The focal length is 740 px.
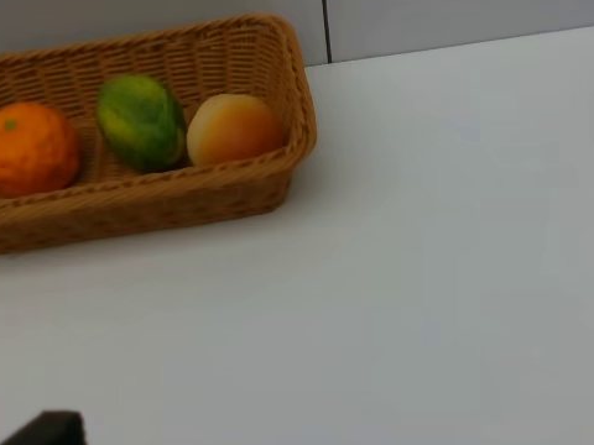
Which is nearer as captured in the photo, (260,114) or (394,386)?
(394,386)

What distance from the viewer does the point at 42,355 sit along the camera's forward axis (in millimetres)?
494

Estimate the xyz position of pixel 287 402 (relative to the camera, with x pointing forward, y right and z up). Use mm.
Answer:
(442, -6, -107)

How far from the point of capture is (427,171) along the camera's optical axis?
57.5cm

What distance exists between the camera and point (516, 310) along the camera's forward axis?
0.468 meters

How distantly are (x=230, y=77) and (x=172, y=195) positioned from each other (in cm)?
18.8

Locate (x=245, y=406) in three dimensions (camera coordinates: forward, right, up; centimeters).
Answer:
(44.4, -3.1, -11.0)

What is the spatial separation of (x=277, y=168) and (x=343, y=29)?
229mm

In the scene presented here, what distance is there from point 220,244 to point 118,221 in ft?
0.244

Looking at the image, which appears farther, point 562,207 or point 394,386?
point 562,207

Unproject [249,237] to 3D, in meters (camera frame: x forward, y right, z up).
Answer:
(0.548, -0.035, -0.011)

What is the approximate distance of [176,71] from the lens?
643mm

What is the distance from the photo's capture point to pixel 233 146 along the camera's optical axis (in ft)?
1.691

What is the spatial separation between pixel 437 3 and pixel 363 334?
332mm

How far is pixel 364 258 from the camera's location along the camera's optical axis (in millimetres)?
518

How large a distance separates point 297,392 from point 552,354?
0.154 metres

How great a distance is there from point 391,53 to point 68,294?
1.187ft

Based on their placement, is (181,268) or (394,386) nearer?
(394,386)

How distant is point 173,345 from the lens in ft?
1.590

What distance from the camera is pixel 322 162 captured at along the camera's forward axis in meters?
0.599

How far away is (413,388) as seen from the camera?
437 millimetres

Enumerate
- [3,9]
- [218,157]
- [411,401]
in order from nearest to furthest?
[411,401]
[218,157]
[3,9]

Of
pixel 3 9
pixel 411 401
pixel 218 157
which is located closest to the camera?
pixel 411 401
